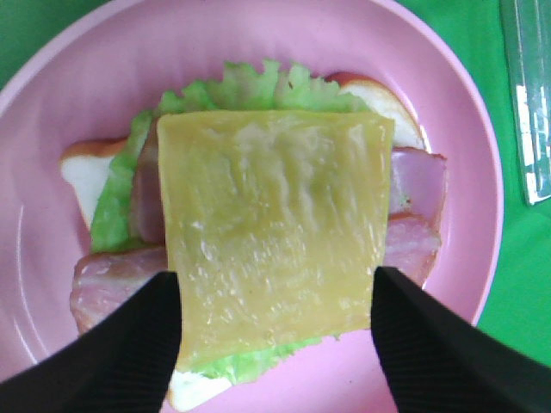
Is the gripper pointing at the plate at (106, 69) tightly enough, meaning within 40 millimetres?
no
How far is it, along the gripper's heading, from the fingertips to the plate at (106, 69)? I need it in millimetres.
Looks like 40 millimetres.
